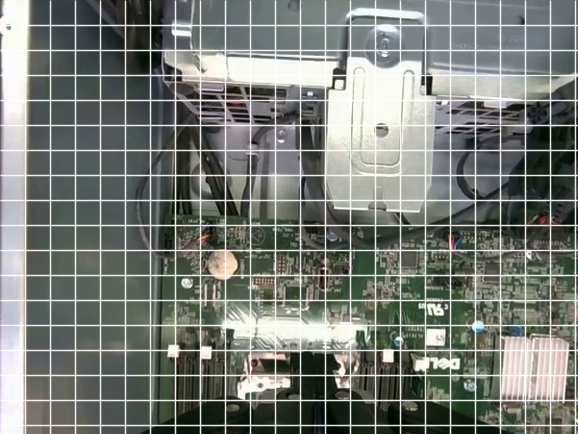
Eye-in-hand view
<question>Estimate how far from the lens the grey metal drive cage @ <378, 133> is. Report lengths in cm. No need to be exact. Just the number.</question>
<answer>17</answer>
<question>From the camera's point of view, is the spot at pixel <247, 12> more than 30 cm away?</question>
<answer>Nope</answer>
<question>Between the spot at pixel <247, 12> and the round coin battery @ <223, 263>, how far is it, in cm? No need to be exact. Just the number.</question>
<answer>15</answer>
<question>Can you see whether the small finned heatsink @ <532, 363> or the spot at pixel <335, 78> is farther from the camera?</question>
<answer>small finned heatsink @ <532, 363></answer>
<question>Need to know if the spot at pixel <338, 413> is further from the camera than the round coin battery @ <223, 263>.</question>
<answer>Nope</answer>
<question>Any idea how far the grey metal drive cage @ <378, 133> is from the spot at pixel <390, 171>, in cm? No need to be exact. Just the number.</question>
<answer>2</answer>
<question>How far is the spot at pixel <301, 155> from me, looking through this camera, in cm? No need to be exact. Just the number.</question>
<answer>18</answer>
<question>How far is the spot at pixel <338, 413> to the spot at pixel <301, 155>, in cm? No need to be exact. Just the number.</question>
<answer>12</answer>
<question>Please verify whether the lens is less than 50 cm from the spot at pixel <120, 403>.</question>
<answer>Yep</answer>
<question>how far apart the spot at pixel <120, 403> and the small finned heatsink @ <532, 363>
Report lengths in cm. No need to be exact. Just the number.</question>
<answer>26</answer>
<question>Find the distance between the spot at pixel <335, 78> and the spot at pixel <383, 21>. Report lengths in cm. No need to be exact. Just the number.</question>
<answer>3</answer>
